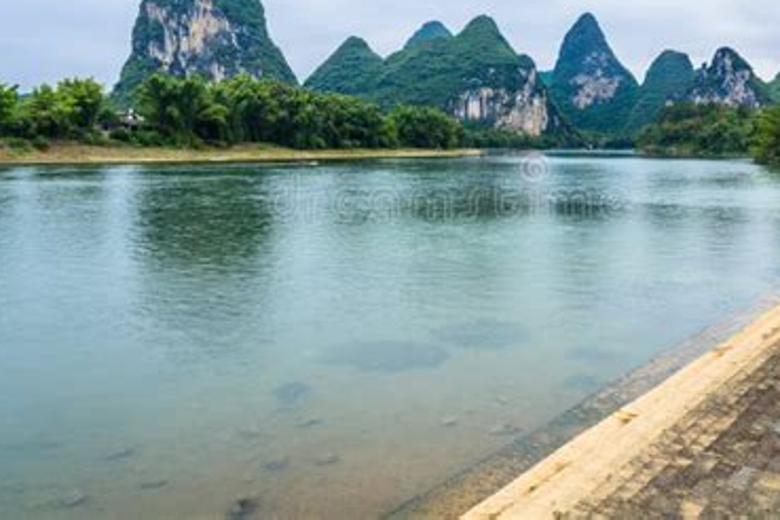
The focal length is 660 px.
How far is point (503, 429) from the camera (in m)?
6.88
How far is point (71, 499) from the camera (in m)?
5.43
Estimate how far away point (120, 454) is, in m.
6.28
